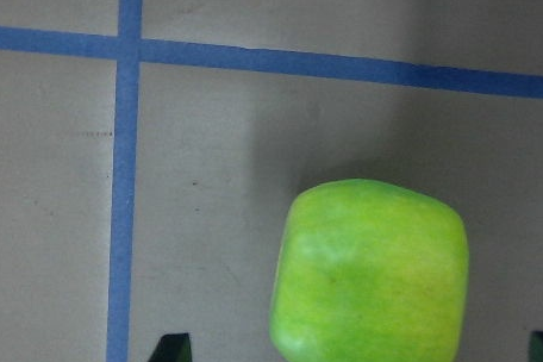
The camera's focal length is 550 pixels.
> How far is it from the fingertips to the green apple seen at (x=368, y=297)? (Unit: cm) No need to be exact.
3 centimetres
